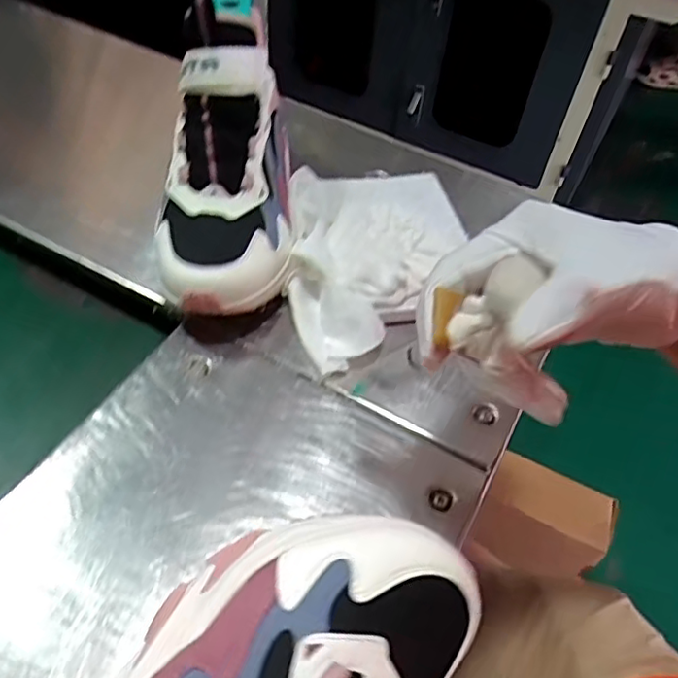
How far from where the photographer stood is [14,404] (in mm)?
439

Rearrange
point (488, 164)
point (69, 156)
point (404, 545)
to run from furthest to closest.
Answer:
point (488, 164) > point (69, 156) > point (404, 545)

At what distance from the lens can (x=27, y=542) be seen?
0.34m

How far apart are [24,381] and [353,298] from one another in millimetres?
246

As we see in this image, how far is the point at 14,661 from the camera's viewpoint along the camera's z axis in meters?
0.30

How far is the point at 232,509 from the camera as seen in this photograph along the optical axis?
0.36m

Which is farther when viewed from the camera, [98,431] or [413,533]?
[98,431]

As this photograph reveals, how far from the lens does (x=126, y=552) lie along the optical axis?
0.34m

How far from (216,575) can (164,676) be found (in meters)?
0.04

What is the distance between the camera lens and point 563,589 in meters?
0.54

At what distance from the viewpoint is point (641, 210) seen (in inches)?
83.39

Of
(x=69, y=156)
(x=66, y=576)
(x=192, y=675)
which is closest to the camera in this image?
(x=192, y=675)

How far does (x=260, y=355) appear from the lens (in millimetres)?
434

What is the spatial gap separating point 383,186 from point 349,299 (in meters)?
0.15

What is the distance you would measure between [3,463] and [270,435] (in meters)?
0.18

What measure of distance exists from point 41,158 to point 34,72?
18.5 cm

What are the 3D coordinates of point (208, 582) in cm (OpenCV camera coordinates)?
(-5.4, 10.1, 26.0)

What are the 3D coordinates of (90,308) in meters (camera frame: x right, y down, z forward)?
(-0.196, -0.024, 0.493)

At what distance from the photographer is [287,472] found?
37.9 centimetres

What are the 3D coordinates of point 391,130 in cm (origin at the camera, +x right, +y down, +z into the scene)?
(15.3, -60.3, 180.6)

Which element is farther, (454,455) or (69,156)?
(69,156)

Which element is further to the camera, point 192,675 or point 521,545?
point 521,545

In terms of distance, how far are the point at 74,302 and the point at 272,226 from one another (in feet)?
0.59
